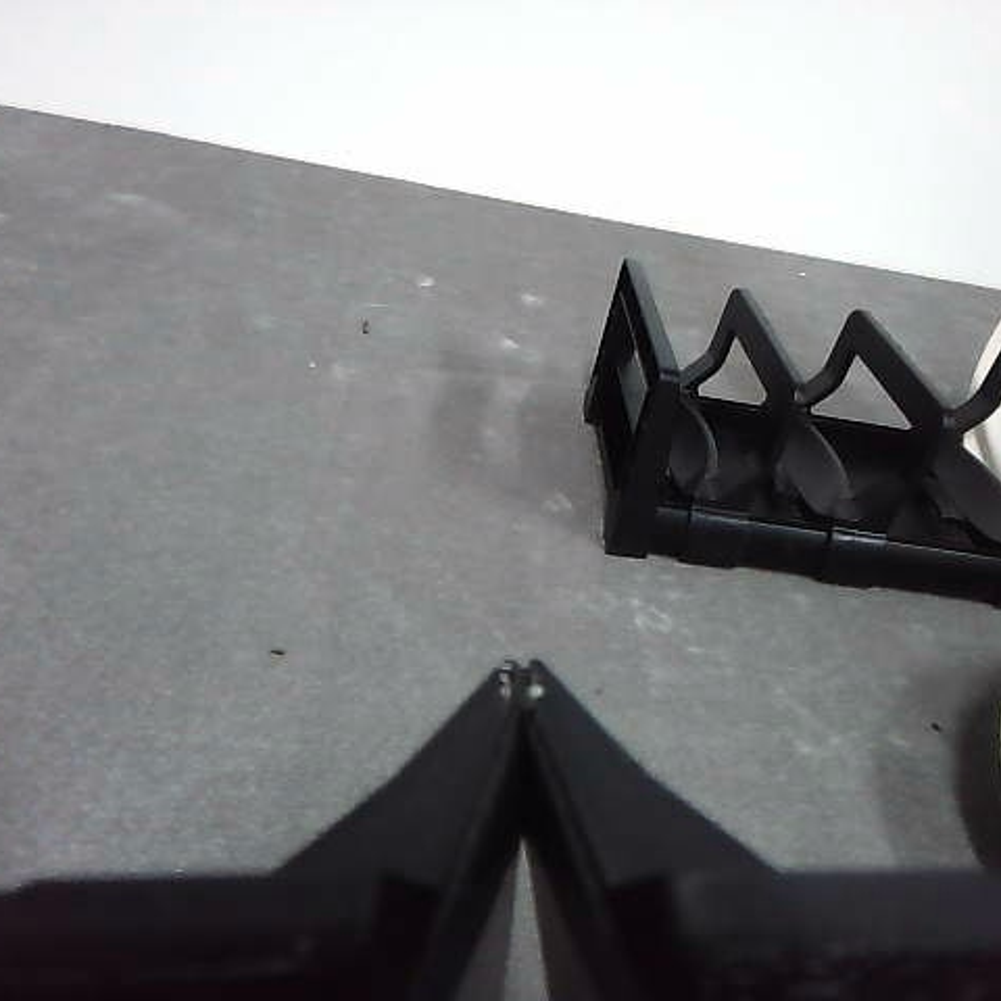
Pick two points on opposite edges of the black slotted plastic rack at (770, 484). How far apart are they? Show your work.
Actual span ≈ 10.1 cm
Edges: (867, 584), (900, 349)
Apparent span = sqrt((900 - 867)^2 + (584 - 349)^2) = 237 px
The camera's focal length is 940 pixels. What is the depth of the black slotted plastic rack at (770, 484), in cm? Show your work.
Distance = focal length * actual span / apparent span = 940 * 10.1 / 237 = 40.1 cm
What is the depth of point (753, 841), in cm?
26.7
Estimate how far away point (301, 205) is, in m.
0.618
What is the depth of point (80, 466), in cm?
34.5
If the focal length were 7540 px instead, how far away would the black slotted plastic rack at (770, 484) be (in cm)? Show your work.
Distance = focal length * actual span / apparent span = 7540 * 10.1 / 237 = 321.3 cm
